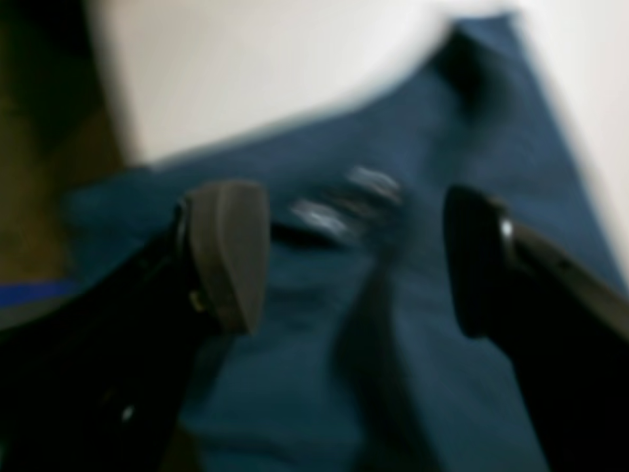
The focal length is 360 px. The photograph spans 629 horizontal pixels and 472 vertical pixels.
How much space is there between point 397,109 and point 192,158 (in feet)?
0.33

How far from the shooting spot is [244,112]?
0.17 m

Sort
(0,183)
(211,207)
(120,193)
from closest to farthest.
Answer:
(211,207) → (120,193) → (0,183)

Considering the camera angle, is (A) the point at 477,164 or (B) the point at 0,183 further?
(B) the point at 0,183

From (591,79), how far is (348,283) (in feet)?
0.54

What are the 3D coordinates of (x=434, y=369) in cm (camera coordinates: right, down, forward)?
(6.1, 6.7, 17.5)

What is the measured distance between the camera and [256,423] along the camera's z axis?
0.18 m

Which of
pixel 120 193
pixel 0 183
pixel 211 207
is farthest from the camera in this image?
pixel 0 183

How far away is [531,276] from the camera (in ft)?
0.23

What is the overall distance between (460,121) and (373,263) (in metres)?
0.09

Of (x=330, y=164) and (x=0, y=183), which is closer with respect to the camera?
(x=330, y=164)

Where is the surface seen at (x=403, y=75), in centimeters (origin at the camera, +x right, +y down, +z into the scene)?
(4.5, -8.0, 17.5)

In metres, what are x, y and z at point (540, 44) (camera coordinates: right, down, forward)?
(0.116, -0.098, 0.172)

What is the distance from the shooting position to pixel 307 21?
17.1 cm

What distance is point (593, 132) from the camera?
0.570 feet

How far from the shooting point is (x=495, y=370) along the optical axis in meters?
0.18

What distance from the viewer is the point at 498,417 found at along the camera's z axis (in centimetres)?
17.7

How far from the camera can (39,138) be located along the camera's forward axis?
881 mm

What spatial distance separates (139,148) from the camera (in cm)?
17.5

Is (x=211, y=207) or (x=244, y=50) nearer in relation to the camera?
(x=211, y=207)

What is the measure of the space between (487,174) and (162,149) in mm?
159

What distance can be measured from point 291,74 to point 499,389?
19.1 cm

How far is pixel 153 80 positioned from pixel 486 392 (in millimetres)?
224
